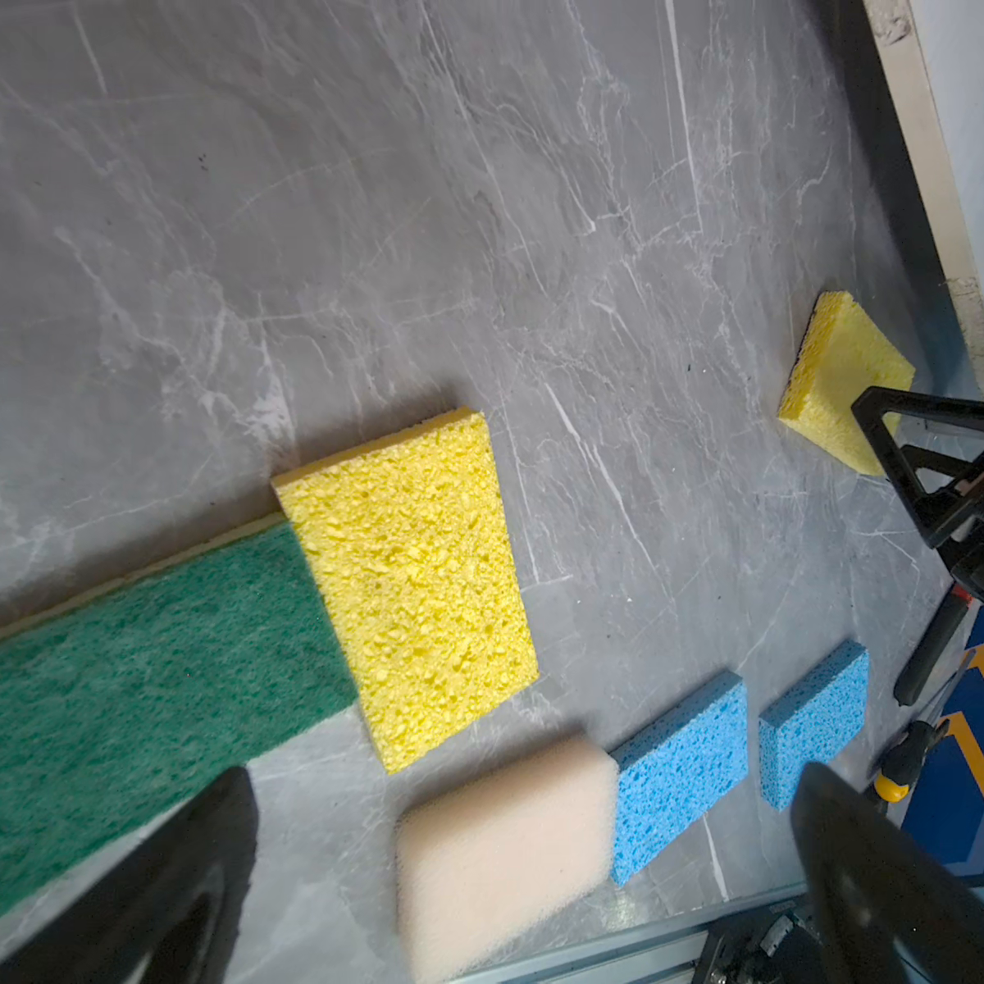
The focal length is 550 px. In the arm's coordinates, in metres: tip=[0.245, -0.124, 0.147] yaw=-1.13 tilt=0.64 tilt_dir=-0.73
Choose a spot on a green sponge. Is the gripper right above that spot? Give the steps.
Green sponge: pixel (13, 753)
Spot straight below the gripper: (337, 571)
Offset right in the picture ≈ -0.087 m
Offset up in the picture ≈ -0.028 m
Picture right, in the arm's axes = (cos(yaw), sin(yaw)) = (cos(-1.13), sin(-1.13)) = (0.427, -0.904)
Picture up, in the arm's axes = (-sin(yaw), cos(yaw)) = (0.904, 0.427)
Move = offset right · picture right + offset up · picture up = -0.087 · (0.427, -0.904) + (-0.028) · (0.904, 0.427) = (-0.062, 0.067) m
Goal = tip + move = (0.245, -0.124) + (-0.062, 0.067) = (0.183, -0.057) m
Distance to move = √((-0.062)² + 0.067²) = 0.091 m
Lined up (within 0.02 m)? 0.091 ≥ 0.02, so no
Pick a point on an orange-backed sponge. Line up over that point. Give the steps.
Orange-backed sponge: pixel (395, 507)
Spot straight below the gripper: (337, 571)
Offset right in the picture ≈ 0.021 m
Offset up in the picture ≈ 0.018 m
Picture right, in the arm's axes = (cos(yaw), sin(yaw)) = (cos(-1.13), sin(-1.13)) = (0.427, -0.904)
Picture up, in the arm's axes = (-sin(yaw), cos(yaw)) = (0.904, 0.427)
Move = offset right · picture right + offset up · picture up = 0.021 · (0.427, -0.904) + 0.018 · (0.904, 0.427) = (0.025, -0.011) m
Goal = tip + move = (0.245, -0.124) + (0.025, -0.011) = (0.270, -0.135) m
Distance to move = √(0.025² + (-0.011)²) = 0.027 m
Lined up already (within 0.02 m)? 0.027 ≥ 0.02, so no
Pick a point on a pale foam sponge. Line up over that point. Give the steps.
Pale foam sponge: pixel (505, 849)
Spot straight below the gripper: (337, 571)
Offset right in the picture ≈ 0.062 m
Offset up in the picture ≈ -0.138 m
Picture right, in the arm's axes = (cos(yaw), sin(yaw)) = (cos(-1.13), sin(-1.13)) = (0.427, -0.904)
Picture up, in the arm's axes = (-sin(yaw), cos(yaw)) = (0.904, 0.427)
Move = offset right · picture right + offset up · picture up = 0.062 · (0.427, -0.904) + (-0.138) · (0.904, 0.427) = (-0.098, -0.115) m
Goal = tip + move = (0.245, -0.124) + (-0.098, -0.115) = (0.147, -0.239) m
Distance to move = √((-0.098)² + (-0.115)²) = 0.151 m
Lined up already (within 0.02 m)? 0.151 ≥ 0.02, so no
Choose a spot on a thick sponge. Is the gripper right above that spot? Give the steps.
Thick sponge: pixel (811, 722)
Spot straight below the gripper: (337, 571)
Offset right in the picture ≈ 0.332 m
Offset up in the picture ≈ -0.187 m
Picture right, in the arm's axes = (cos(yaw), sin(yaw)) = (cos(-1.13), sin(-1.13)) = (0.427, -0.904)
Picture up, in the arm's axes = (-sin(yaw), cos(yaw)) = (0.904, 0.427)
Move = offset right · picture right + offset up · picture up = 0.332 · (0.427, -0.904) + (-0.187) · (0.904, 0.427) = (-0.027, -0.380) m
Goal = tip + move = (0.245, -0.124) + (-0.027, -0.380) = (0.218, -0.504) m
Distance to move = √((-0.027)² + (-0.380)²) = 0.381 m
Lined up (within 0.02 m)? 0.381 ≥ 0.02, so no
